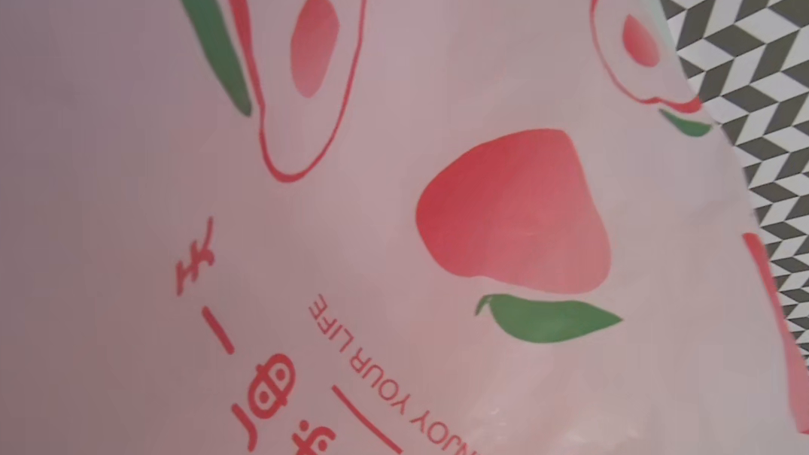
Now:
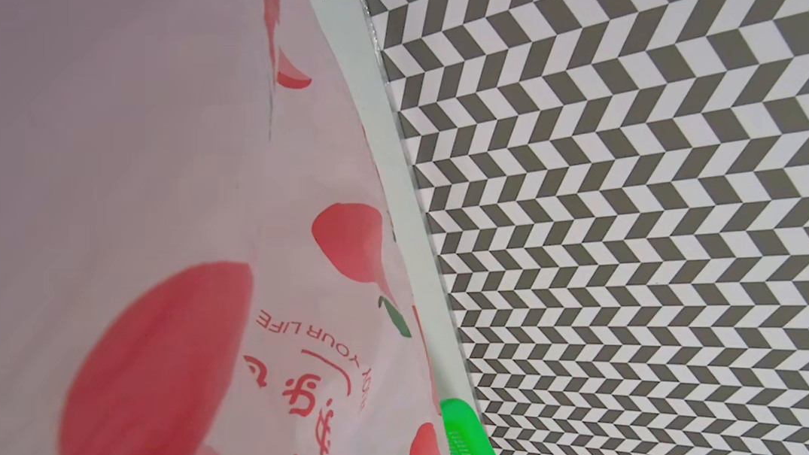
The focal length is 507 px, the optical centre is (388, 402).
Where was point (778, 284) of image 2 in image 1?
out of view
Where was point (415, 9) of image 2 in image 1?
out of view
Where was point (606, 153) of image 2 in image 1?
out of view
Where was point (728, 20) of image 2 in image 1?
out of view
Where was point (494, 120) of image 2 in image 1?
out of view
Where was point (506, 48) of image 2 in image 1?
out of view
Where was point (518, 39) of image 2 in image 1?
out of view
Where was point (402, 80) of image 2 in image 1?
out of view
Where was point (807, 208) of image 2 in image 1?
out of view
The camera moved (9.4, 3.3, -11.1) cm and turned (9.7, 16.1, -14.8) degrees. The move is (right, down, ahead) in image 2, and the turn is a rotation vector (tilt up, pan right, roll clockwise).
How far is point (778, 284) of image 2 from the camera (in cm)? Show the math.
In image 1: out of view, so can't triangulate
Estimated depth ≈ 46.2 cm
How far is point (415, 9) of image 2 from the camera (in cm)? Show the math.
In image 1: out of view, so can't triangulate
Estimated depth ≈ 44.4 cm
